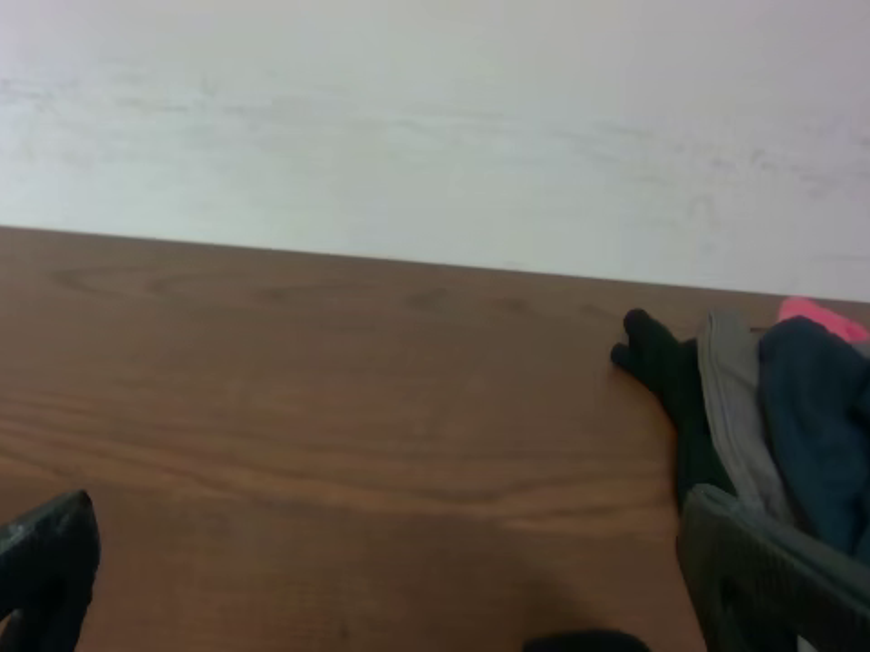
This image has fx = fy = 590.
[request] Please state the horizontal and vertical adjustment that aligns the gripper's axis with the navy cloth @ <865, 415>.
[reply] Move the gripper 27 centimetres to the right and 11 centimetres down.
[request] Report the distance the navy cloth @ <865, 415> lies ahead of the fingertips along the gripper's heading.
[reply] Close to 21 centimetres.
